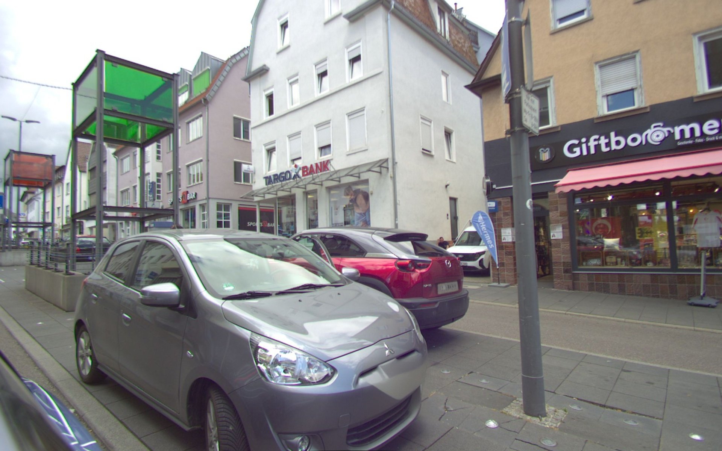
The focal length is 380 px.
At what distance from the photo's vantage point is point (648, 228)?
9.63 meters

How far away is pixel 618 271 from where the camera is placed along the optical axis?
9.65m

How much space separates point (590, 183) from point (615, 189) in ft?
6.97

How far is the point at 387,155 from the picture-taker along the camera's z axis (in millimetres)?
14565

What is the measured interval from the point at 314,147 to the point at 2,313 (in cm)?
1249

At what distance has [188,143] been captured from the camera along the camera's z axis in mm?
26561

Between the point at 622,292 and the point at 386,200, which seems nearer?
the point at 622,292

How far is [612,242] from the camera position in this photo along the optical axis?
9.94 m

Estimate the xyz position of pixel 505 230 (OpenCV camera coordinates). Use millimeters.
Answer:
(4647, 191, 11614)

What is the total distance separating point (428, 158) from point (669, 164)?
9.47 m

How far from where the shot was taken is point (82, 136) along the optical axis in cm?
1033

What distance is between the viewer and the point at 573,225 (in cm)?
1042

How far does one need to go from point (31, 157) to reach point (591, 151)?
81.6 ft

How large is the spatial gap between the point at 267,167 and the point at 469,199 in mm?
10845

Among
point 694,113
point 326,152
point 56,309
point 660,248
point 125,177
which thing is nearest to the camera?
point 56,309

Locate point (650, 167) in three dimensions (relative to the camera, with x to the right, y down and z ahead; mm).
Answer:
(6734, -1253, 8557)

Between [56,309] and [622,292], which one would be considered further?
[622,292]

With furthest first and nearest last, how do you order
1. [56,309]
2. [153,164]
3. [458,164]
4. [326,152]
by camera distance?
[153,164] → [458,164] → [326,152] → [56,309]

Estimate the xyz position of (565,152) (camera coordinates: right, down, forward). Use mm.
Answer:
(5842, -1945, 10412)

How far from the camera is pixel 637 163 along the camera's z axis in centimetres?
908

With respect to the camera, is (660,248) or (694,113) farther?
(660,248)

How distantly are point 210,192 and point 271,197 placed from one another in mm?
6625

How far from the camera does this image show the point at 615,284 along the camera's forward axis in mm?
9786
